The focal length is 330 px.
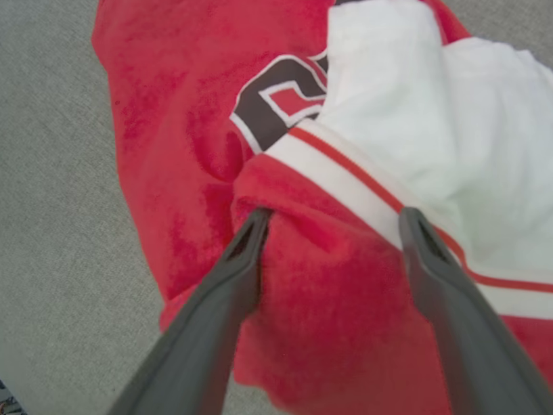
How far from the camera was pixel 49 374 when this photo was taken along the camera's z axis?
20.7 centimetres

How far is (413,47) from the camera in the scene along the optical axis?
0.314 feet

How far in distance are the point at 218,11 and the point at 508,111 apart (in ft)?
0.442

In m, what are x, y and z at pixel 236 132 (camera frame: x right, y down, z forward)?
(-0.014, -0.027, 0.121)

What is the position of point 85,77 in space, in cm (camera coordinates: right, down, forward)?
(-11.0, -7.6, 20.6)

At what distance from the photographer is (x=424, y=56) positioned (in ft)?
0.312

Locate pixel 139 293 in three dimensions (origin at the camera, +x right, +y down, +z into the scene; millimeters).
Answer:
(-70, 44, 183)

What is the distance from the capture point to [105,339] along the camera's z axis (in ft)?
0.626

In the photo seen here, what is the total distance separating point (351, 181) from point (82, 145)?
6.72 inches

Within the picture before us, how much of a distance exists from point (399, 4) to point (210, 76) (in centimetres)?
7.9

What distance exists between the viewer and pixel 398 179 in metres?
0.096

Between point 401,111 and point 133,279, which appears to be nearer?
point 401,111

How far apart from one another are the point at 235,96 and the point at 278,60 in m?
0.022

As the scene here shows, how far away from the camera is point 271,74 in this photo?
127mm

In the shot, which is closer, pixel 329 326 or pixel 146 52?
pixel 329 326

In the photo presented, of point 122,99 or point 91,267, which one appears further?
point 91,267

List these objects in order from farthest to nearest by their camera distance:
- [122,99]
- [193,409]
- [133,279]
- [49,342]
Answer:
[49,342] → [133,279] → [122,99] → [193,409]

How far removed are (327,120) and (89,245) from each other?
0.520ft

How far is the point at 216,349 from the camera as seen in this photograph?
0.238ft

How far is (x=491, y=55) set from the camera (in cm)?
10.7

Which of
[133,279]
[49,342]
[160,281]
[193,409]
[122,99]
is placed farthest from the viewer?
[49,342]

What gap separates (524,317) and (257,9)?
0.557ft

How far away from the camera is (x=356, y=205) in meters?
0.094
